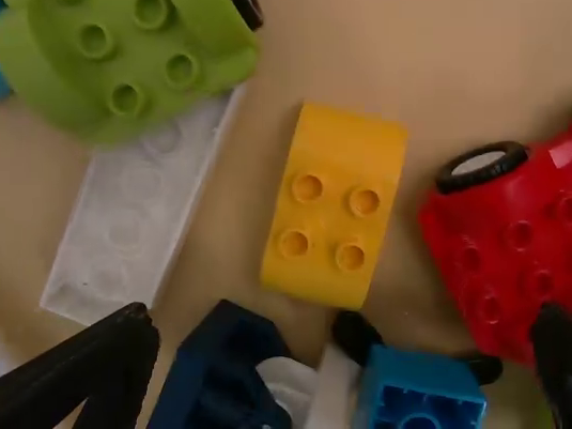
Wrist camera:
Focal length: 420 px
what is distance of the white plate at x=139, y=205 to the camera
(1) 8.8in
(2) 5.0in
2
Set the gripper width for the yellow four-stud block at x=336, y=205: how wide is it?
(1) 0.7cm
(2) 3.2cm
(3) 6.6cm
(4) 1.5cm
2
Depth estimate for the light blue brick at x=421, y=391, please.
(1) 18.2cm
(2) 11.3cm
2
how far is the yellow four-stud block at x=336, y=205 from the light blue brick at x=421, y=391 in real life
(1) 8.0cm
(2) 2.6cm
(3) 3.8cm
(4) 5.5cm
4
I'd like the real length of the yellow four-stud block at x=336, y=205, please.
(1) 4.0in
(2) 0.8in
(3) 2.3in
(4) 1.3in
3
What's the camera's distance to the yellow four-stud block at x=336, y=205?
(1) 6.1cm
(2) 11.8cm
2
